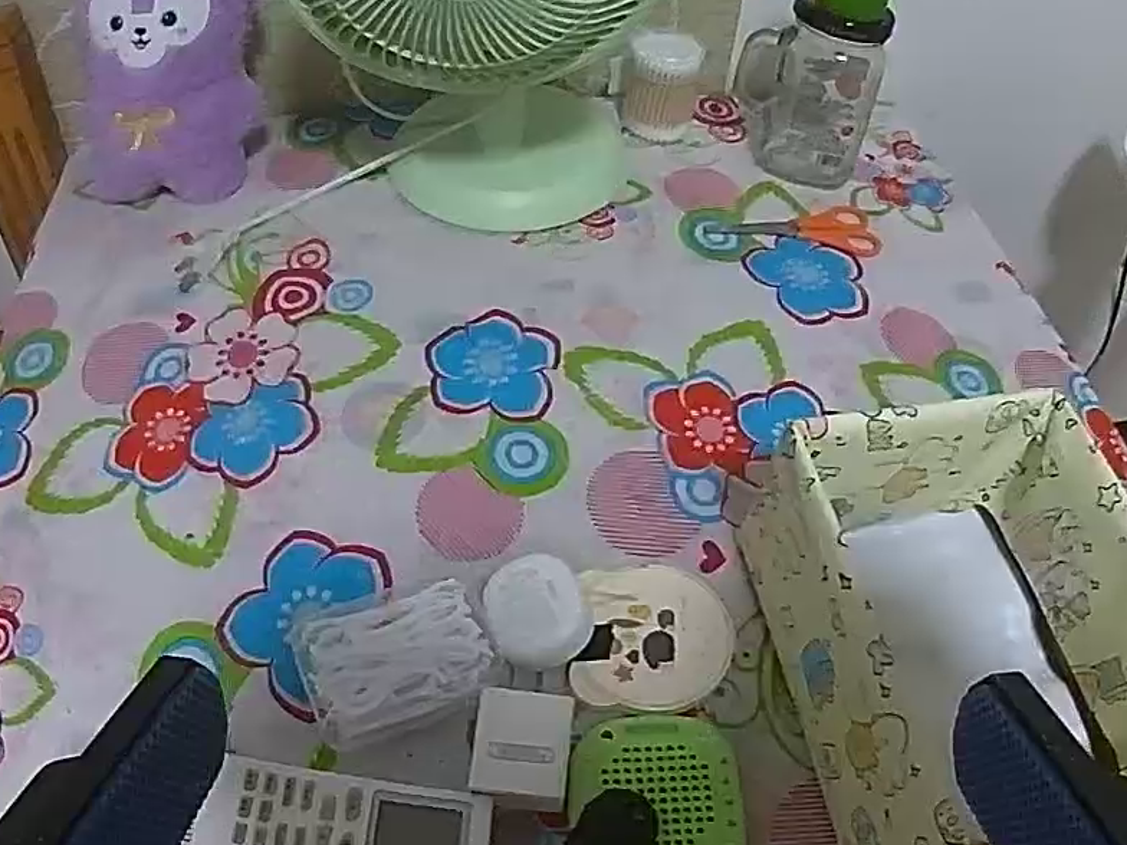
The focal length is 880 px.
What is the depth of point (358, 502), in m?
0.435
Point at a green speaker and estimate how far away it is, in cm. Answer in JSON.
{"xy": [670, 805], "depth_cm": 34.1}
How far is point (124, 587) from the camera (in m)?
0.389
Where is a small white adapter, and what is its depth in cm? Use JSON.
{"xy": [523, 742], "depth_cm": 34.1}
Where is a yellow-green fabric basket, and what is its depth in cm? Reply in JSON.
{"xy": [1081, 543], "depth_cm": 36.9}
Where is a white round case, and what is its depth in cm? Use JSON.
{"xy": [529, 607], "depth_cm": 38.2}
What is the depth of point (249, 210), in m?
0.576
